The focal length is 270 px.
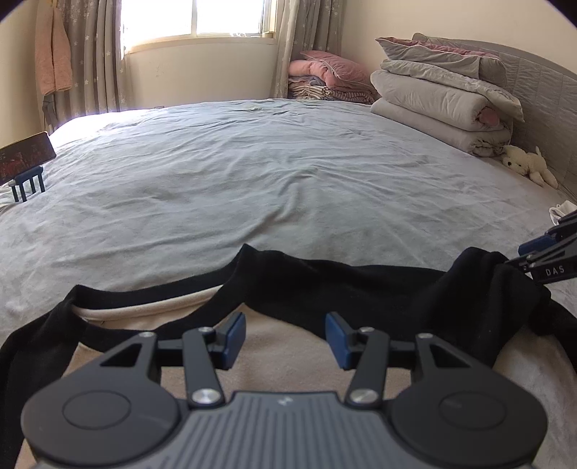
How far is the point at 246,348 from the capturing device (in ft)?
0.554

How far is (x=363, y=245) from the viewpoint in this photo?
0.882ft

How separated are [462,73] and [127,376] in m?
1.320

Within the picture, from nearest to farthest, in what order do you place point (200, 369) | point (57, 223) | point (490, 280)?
1. point (200, 369)
2. point (490, 280)
3. point (57, 223)

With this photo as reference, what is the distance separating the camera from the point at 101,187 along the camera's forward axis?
1.151 feet

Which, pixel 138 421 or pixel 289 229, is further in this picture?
pixel 289 229

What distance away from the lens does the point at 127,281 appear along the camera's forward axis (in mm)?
204

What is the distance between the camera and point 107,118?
847mm

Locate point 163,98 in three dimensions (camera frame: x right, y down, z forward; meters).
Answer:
(-0.976, -1.260, 1.760)

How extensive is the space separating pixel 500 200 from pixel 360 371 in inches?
24.45

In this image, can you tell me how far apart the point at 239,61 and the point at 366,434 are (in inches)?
96.85

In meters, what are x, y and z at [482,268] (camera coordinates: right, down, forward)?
(0.206, 0.015, 0.224)

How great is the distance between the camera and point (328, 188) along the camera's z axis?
0.369 meters

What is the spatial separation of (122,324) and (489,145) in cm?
125.2

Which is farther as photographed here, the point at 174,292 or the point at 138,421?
the point at 174,292

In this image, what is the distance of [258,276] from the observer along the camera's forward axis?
204 millimetres

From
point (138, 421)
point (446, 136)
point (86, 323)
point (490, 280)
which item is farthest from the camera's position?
point (446, 136)

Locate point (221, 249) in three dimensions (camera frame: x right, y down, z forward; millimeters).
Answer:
(-58, -4, 247)

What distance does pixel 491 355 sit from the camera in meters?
0.156

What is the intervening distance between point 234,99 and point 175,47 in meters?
0.717

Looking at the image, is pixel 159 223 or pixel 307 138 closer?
pixel 159 223

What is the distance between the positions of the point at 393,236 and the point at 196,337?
254 millimetres

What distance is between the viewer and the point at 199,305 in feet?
0.628
